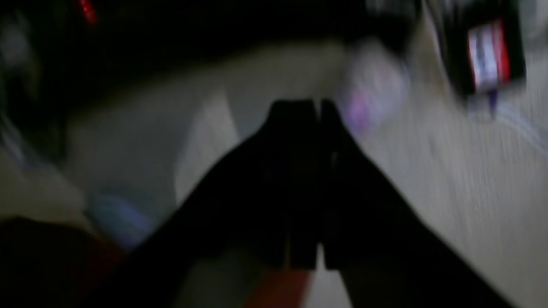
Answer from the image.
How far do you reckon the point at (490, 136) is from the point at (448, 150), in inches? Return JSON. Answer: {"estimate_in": 1.3}
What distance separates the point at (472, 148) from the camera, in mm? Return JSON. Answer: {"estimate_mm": 299}
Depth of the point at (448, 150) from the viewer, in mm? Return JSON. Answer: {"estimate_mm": 302}
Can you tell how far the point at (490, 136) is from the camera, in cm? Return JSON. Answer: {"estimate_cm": 29.1}
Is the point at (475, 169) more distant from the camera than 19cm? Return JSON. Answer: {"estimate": true}
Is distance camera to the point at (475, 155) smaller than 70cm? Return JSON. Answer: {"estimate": true}
